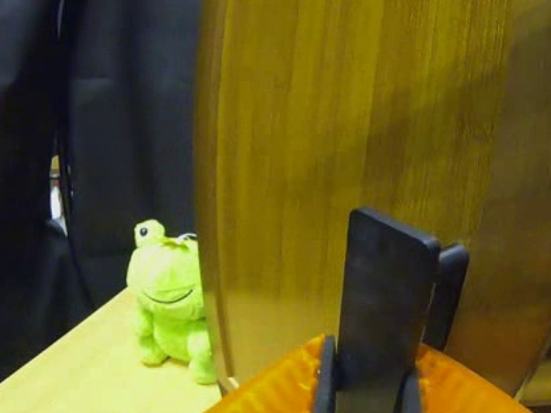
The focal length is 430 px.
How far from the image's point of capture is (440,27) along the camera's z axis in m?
0.089

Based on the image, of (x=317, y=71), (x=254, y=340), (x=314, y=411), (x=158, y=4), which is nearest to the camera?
(x=314, y=411)

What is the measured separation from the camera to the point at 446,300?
0.321 feet

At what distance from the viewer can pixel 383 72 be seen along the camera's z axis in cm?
10.5

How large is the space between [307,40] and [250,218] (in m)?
0.079

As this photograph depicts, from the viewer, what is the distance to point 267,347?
18.1cm

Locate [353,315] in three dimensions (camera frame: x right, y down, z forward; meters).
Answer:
(0.019, 0.032, 0.104)

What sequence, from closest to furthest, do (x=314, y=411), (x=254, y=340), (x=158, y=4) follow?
(x=314, y=411)
(x=254, y=340)
(x=158, y=4)

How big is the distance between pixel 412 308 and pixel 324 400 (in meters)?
0.032

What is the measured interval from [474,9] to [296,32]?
0.194 feet

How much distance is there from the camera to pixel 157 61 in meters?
0.341

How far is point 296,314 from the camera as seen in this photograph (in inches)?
6.23

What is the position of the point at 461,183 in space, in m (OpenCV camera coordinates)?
(0.045, -0.006, 0.097)

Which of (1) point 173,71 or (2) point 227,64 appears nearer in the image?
(2) point 227,64

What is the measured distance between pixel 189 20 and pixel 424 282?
333 millimetres

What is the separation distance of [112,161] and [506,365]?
0.355 metres

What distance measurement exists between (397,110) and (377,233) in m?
0.039

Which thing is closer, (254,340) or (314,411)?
(314,411)

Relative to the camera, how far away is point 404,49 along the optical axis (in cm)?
9.8

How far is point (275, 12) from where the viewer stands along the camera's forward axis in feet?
0.418

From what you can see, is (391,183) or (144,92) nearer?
(391,183)

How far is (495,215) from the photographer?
0.084 meters

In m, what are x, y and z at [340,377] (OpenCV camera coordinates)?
(0.016, 0.056, 0.113)
